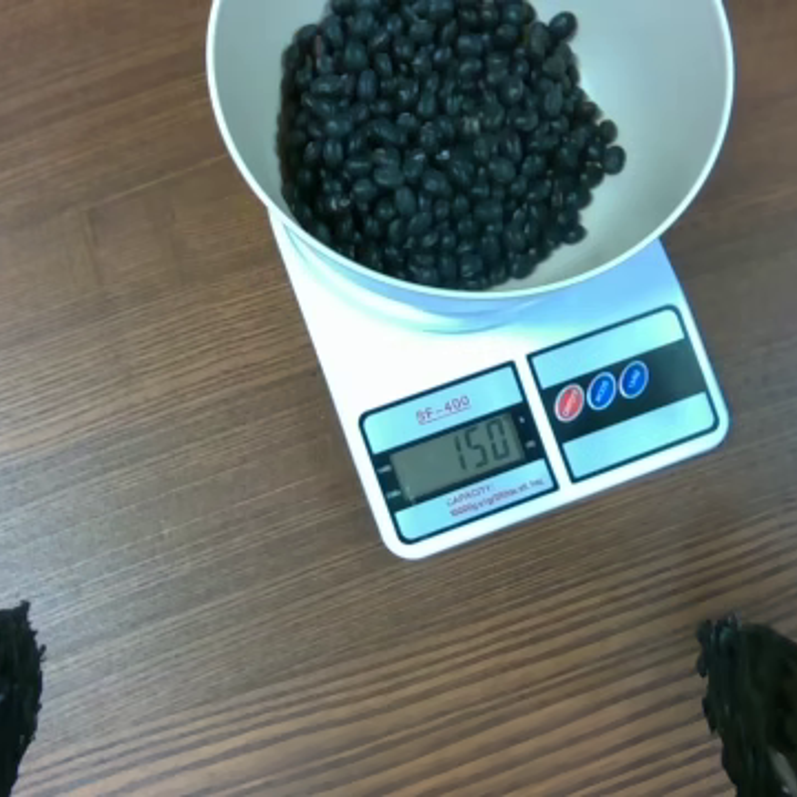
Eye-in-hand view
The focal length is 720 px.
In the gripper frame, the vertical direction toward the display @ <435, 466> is down.
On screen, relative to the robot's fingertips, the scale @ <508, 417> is higher.
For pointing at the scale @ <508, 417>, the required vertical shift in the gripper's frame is down.
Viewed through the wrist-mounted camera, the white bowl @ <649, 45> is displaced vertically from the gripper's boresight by 0.074 m up.
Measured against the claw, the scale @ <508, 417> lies right.
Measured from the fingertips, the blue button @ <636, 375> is 0.229 m away.
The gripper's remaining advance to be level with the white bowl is 0.222 m.
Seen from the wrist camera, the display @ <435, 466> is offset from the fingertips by 0.019 m to the right.
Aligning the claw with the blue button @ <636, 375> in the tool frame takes 0.102 m to the right and 0.048 m down.
